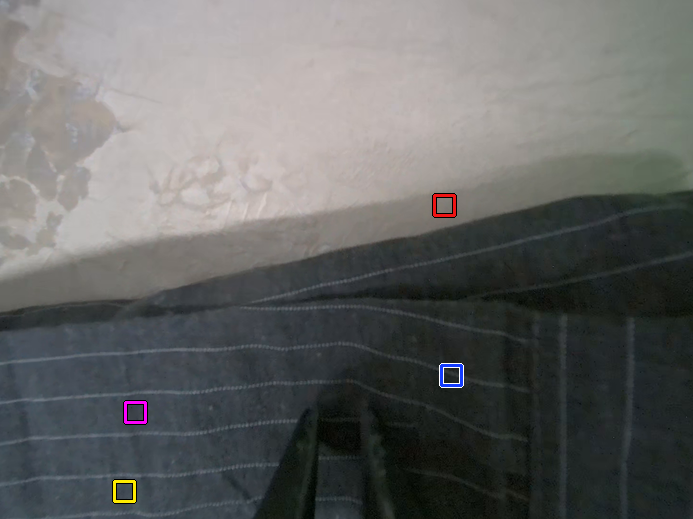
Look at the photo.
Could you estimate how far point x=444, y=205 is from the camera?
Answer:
108 mm
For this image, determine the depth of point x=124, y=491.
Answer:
108 mm
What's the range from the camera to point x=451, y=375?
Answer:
88 mm
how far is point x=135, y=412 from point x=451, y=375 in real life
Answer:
103 mm
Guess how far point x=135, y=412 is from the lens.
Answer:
108 mm
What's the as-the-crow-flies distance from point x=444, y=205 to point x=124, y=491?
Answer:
140 mm
